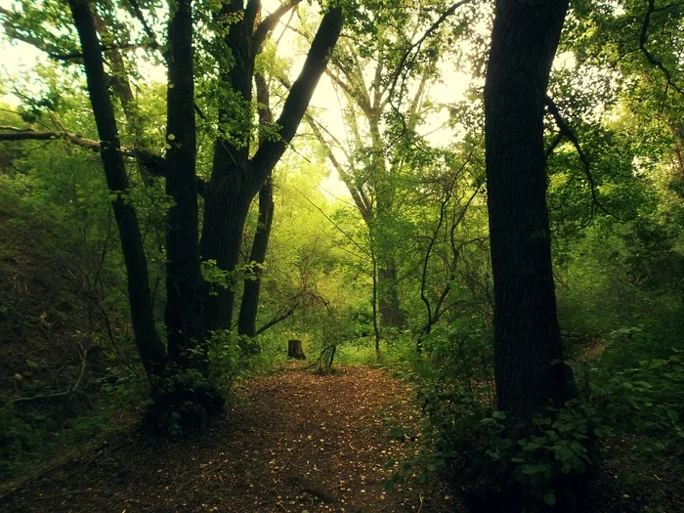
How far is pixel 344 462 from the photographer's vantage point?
12.9ft

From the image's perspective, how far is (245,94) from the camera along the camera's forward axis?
5.82 m

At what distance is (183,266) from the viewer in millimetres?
4398

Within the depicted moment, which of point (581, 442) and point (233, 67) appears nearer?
point (581, 442)

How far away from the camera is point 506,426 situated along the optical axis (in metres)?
2.74

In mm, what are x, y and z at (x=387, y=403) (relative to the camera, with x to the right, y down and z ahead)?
(637, 2055, 5367)

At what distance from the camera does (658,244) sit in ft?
19.5

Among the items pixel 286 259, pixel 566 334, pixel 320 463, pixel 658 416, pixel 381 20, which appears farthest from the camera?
pixel 286 259

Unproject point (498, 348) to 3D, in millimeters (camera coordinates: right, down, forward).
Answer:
(1236, 724, 3018)

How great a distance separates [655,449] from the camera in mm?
2445

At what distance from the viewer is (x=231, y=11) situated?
18.4ft

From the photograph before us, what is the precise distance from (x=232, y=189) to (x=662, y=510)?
5624 millimetres

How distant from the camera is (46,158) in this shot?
7758 millimetres

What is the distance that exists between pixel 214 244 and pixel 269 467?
3066 millimetres

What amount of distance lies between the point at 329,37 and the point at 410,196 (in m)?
3.61

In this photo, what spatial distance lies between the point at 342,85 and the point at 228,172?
33.2ft

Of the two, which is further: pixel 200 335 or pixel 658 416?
pixel 200 335

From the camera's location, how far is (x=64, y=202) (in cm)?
806

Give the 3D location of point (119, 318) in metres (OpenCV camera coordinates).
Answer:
(-4.57, 1.27, 7.88)

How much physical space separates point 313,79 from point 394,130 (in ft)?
5.75

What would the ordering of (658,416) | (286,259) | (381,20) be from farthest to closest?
(286,259) > (381,20) > (658,416)

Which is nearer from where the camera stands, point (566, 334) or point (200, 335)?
point (566, 334)

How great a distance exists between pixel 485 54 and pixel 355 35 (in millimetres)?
2114
